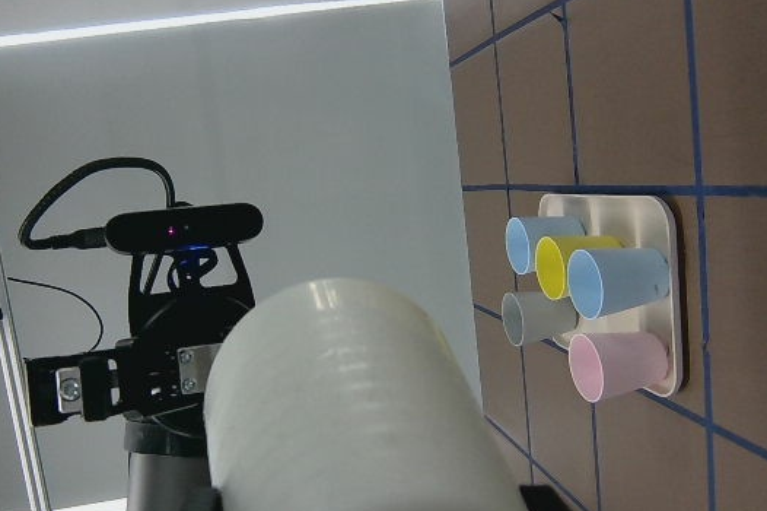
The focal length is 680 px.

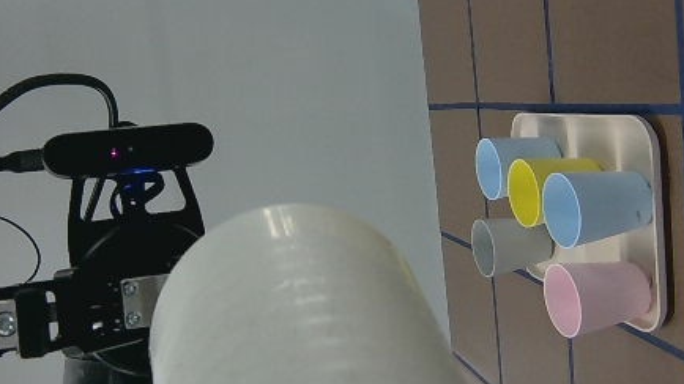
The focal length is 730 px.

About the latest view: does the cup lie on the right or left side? right
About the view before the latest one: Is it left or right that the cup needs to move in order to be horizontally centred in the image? left
